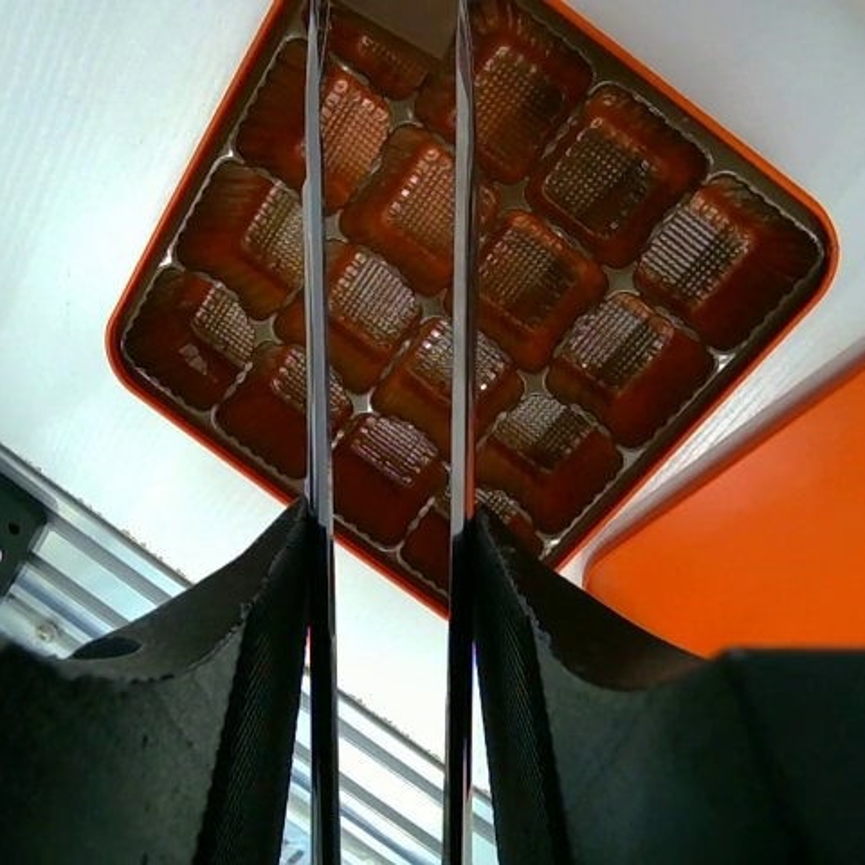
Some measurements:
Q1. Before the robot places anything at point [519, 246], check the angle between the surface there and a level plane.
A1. 4 deg

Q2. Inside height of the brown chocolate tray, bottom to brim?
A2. 1.6 in

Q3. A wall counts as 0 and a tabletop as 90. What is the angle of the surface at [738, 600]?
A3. 89 deg

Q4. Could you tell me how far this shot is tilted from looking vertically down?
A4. 21 deg

